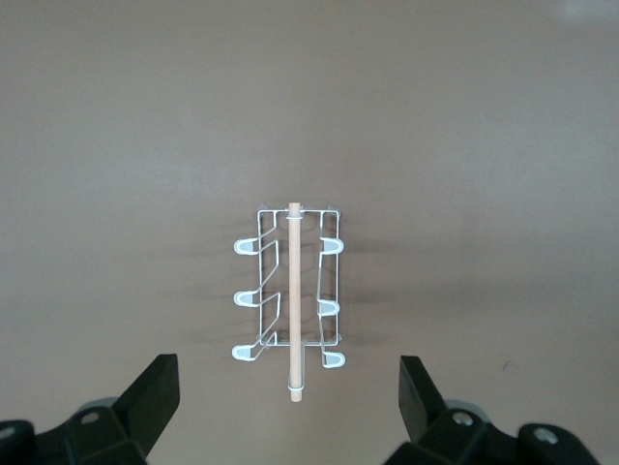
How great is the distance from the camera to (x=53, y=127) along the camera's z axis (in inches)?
24.13

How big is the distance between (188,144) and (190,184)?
6.5cm

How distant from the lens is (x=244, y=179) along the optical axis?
62.2 cm

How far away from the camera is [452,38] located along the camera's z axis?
1.967 feet

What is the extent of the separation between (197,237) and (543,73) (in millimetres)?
629

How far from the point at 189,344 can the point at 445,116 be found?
578 millimetres

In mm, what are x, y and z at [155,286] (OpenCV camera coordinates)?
(-269, 85, 638)

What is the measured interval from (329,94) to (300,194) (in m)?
0.168

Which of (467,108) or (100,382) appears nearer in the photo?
(467,108)

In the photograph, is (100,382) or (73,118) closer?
(73,118)

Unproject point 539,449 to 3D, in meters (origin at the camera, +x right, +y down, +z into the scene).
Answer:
(0.056, 0.052, 0.091)

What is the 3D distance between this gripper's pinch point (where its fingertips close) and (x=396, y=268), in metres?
0.495

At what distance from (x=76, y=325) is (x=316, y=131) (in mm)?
529

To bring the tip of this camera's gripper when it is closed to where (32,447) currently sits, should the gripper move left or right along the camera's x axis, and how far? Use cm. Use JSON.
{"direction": "left", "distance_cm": 6.4}

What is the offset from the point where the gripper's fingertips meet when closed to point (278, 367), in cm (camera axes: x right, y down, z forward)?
(-5.0, 16.6, 48.9)

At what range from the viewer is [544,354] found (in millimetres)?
650

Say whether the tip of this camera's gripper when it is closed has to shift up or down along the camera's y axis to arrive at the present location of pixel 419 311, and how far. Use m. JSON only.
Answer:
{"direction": "down", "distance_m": 0.066}

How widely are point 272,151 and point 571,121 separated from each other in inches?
19.49

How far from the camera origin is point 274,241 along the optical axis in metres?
0.626

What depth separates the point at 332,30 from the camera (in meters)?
0.598

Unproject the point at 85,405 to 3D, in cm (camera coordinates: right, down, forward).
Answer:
(-40.2, 29.9, 65.8)

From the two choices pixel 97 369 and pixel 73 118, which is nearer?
pixel 73 118

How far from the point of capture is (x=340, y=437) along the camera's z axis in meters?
0.665

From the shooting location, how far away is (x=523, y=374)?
25.71 inches

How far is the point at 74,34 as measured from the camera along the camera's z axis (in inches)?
23.59
